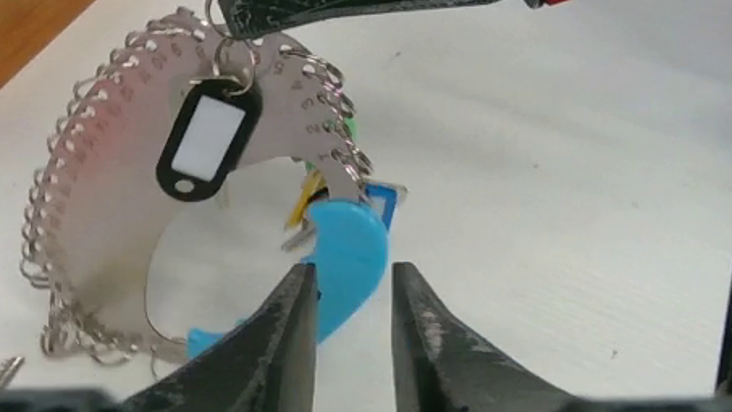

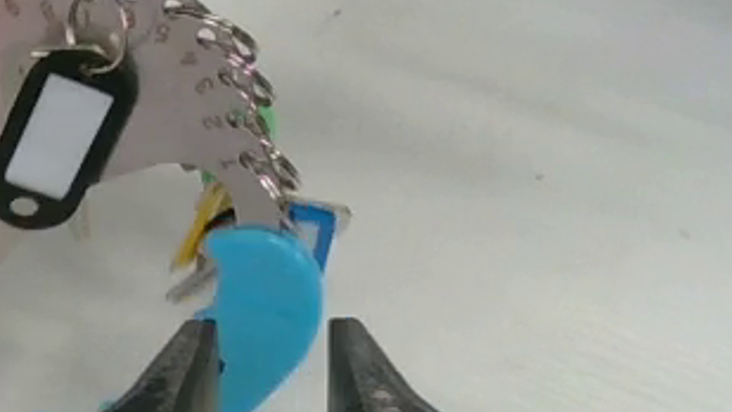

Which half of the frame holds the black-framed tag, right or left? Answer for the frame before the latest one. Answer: left
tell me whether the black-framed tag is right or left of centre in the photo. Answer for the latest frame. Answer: left
